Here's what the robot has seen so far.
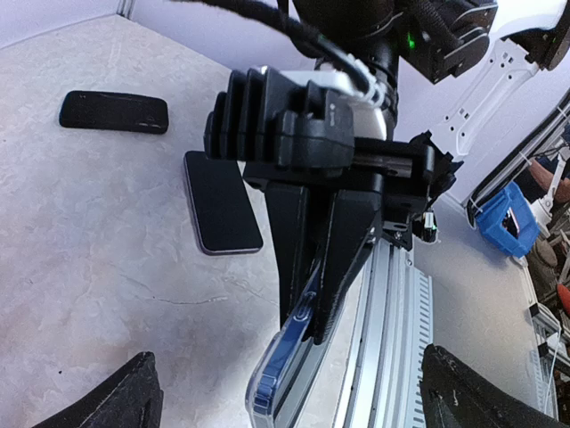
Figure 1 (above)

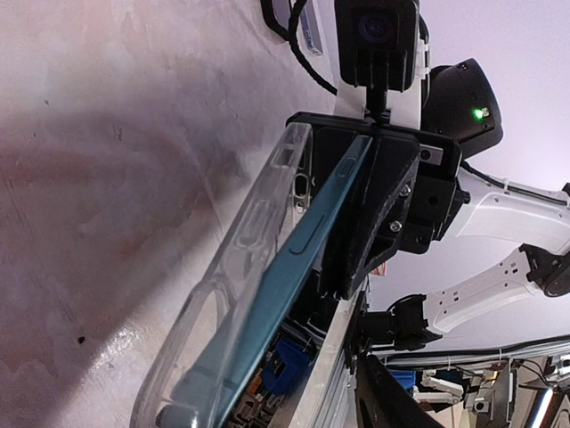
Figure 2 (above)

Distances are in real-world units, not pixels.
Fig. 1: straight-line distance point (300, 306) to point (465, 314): 431 mm
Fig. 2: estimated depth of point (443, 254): 676 mm
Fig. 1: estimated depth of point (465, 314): 443 mm
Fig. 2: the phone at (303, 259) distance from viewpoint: 71 mm
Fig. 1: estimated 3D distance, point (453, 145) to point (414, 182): 332 mm
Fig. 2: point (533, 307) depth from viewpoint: 605 mm
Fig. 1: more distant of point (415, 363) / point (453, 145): point (453, 145)
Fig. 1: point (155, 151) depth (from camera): 365 mm
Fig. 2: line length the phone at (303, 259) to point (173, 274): 93 mm
